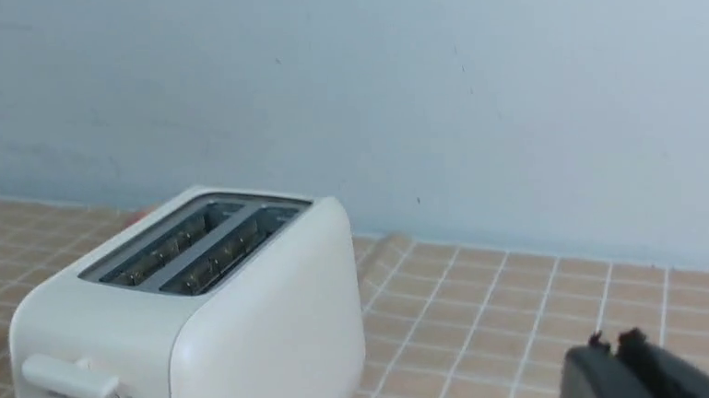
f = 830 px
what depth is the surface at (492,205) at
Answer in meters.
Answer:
0.882 meters from the camera.
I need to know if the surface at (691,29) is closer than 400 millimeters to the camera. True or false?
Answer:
false
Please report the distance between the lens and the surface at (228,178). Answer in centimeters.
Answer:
It's roughly 99.5 centimeters from the lens.
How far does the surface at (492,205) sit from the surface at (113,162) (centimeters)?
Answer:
Just about 48.5 centimeters.
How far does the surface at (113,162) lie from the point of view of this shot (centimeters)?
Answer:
Roughly 105.2 centimeters from the viewpoint.
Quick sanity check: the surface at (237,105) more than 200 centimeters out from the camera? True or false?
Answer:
false
